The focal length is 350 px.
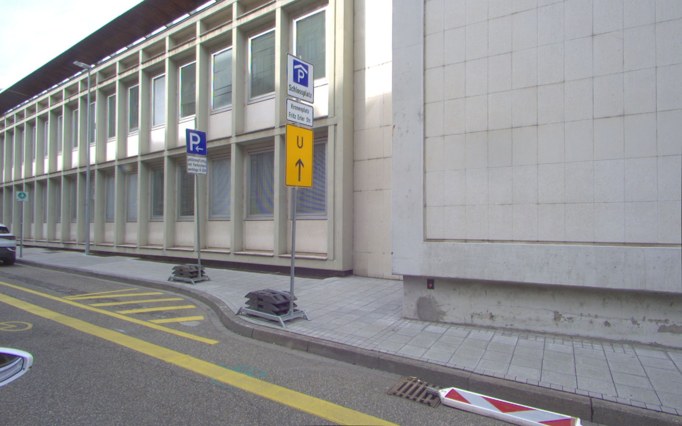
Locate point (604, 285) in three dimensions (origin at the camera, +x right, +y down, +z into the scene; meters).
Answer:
(3.20, 0.77, 4.25)

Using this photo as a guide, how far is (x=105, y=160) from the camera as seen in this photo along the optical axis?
17.0m

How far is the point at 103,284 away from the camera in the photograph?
9.25 metres

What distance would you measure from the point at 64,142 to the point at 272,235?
51.7 ft

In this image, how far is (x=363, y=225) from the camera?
9.39 meters

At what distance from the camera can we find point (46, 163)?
21184 millimetres

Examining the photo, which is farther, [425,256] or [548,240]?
[425,256]

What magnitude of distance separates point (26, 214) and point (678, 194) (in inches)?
1241

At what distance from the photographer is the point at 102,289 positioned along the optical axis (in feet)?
28.0

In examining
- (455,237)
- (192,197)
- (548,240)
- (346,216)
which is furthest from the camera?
(192,197)

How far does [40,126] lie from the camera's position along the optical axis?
21.1 m

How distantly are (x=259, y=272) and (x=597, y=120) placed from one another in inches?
339

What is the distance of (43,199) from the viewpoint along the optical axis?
21069 mm

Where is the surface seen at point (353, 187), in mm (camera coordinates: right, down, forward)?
(320, -823, 9496)

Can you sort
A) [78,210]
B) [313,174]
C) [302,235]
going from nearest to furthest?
[313,174], [302,235], [78,210]

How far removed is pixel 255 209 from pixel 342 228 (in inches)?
158

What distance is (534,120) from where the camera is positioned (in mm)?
4673

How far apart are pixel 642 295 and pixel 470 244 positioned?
6.61 ft

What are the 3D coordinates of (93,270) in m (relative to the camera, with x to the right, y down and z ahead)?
(-7.85, 1.54, 11.02)

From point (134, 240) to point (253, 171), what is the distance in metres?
7.54

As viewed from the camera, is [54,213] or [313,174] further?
[54,213]

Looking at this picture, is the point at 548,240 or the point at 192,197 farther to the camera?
the point at 192,197

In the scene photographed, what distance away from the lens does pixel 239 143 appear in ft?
37.6
